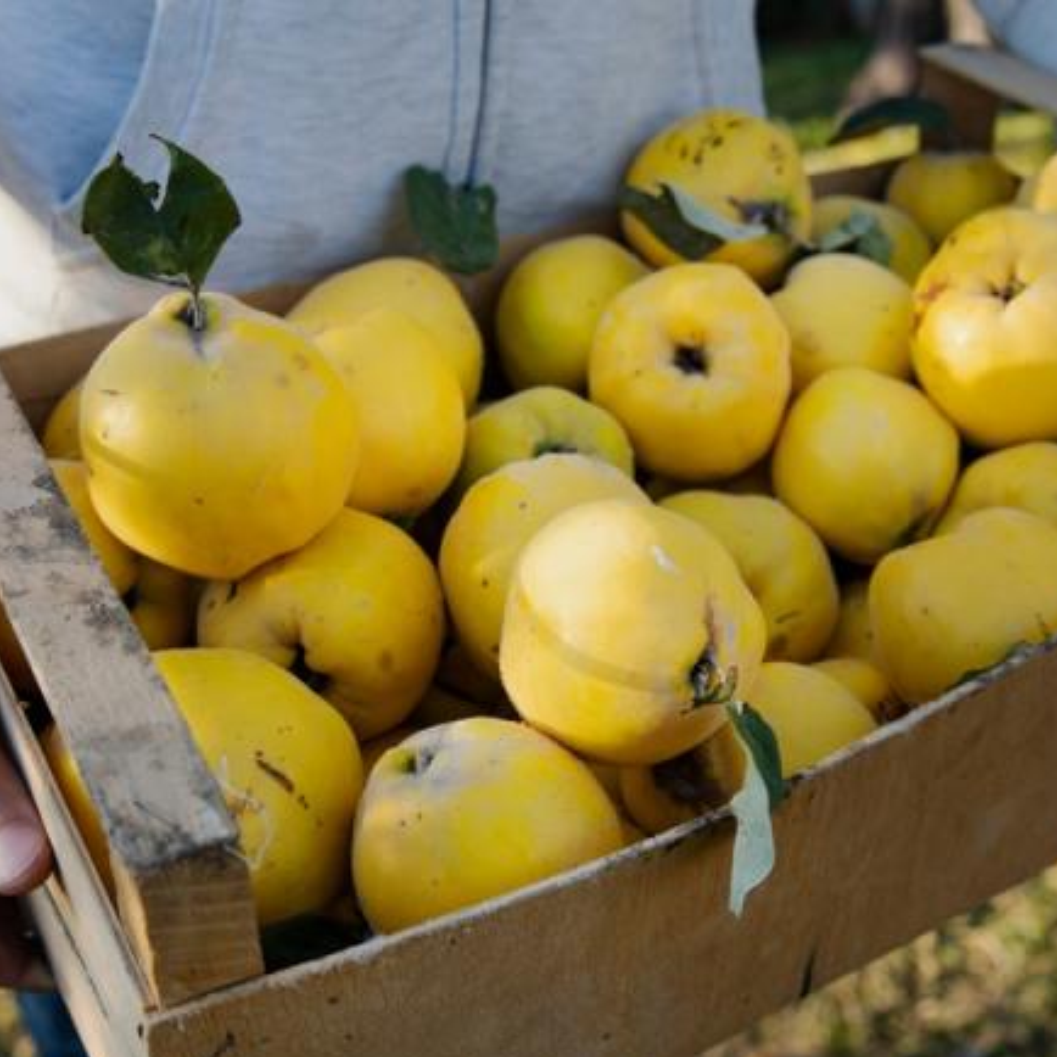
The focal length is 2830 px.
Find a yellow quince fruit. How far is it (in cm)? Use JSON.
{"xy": [215, 437], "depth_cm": 90.2}
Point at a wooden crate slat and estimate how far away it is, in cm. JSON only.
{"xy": [76, 639], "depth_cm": 80.9}
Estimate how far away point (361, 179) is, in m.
1.159
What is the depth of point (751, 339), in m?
1.068
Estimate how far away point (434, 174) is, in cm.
115.4
